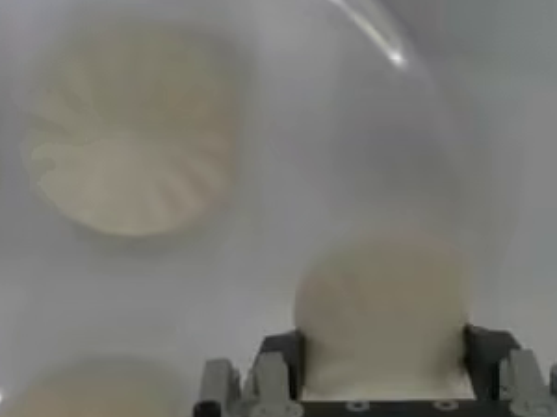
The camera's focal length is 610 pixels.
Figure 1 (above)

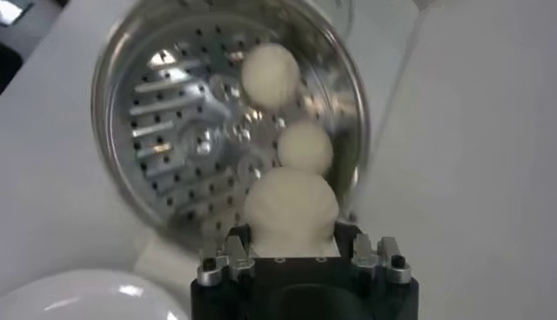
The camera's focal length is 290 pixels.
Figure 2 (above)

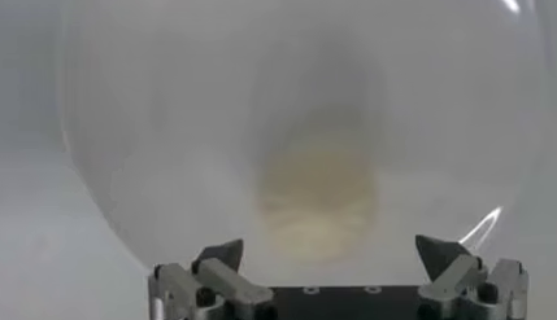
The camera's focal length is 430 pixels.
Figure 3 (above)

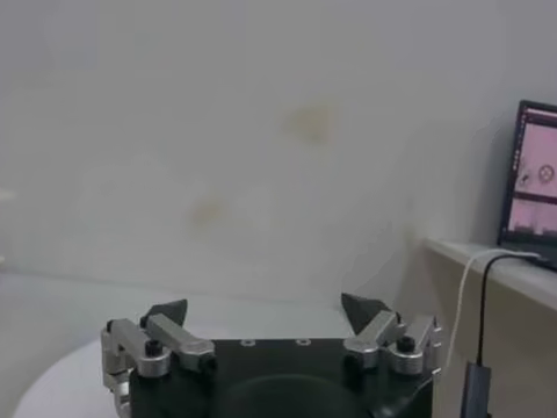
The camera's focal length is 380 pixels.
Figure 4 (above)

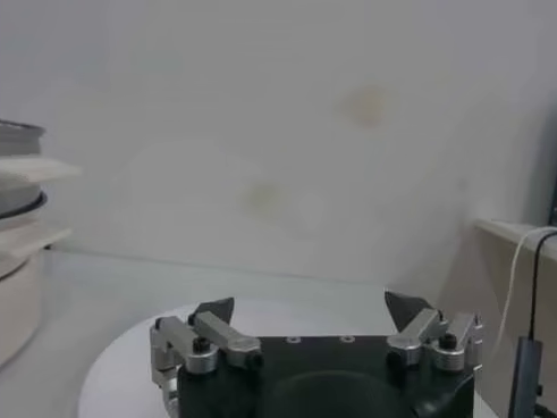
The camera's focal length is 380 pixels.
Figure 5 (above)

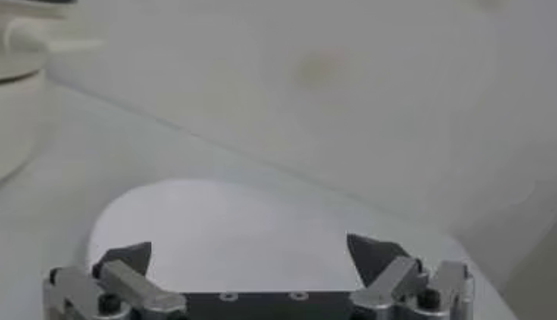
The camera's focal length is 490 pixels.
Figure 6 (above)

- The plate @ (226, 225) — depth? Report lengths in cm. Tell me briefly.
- The depth of the plate @ (226, 225) is 43.2cm.
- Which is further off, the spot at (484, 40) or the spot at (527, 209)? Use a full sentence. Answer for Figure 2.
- Of the spot at (484, 40) and the spot at (527, 209), the more distant from the viewpoint is the spot at (484, 40).
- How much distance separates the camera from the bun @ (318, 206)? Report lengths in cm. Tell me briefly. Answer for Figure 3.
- Measured from the camera, the bun @ (318, 206) is 29.6cm away.
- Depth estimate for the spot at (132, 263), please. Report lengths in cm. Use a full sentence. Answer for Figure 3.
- By my estimate, the spot at (132, 263) is 28.7cm from the camera.
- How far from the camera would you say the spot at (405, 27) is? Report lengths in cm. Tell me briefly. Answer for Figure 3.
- The spot at (405, 27) sits 28.5cm from the camera.
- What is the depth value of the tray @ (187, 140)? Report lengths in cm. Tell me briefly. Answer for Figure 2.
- The range from the camera to the tray @ (187, 140) is 33.7cm.
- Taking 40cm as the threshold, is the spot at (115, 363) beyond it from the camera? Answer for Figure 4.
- no
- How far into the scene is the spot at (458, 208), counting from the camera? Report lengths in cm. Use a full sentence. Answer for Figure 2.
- Relative to the camera, the spot at (458, 208) sits at a depth of 42.5cm.
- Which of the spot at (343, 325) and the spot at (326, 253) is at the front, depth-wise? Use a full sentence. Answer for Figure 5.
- Between the spot at (343, 325) and the spot at (326, 253), the one closer to the camera is the spot at (343, 325).
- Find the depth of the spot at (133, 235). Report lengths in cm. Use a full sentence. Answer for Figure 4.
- In camera coordinates, the spot at (133, 235) has a depth of 62.9cm.
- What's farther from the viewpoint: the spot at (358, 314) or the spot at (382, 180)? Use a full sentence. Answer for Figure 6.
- In terms of distance to the camera, between the spot at (358, 314) and the spot at (382, 180) the larger belongs to the spot at (382, 180).
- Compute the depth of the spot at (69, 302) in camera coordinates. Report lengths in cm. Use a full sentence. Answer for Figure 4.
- The range from the camera to the spot at (69, 302) is 54.2cm.
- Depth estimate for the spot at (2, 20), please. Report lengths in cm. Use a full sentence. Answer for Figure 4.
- The z-distance from the camera to the spot at (2, 20) is 56.9cm.
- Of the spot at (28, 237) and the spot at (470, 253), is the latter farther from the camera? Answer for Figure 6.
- yes
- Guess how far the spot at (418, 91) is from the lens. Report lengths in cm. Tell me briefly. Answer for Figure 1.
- The camera is separated from the spot at (418, 91) by 25.5cm.
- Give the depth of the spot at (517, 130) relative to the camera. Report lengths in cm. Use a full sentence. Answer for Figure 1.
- The z-distance from the camera to the spot at (517, 130) is 29.7cm.
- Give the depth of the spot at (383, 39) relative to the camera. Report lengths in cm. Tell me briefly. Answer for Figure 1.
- The camera depth at the spot at (383, 39) is 25.1cm.
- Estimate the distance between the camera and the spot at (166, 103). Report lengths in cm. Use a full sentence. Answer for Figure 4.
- The distance from the camera to the spot at (166, 103) is 60.8cm.
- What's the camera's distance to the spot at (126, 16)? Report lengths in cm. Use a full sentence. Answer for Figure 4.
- Looking through the camera, the spot at (126, 16) is about 58.9cm away.
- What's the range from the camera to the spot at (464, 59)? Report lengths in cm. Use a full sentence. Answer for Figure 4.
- The camera's distance to the spot at (464, 59) comes out to 68.1cm.
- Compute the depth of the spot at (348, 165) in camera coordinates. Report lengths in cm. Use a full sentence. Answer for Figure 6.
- Seen from the camera, the spot at (348, 165) lies at a depth of 67.0cm.
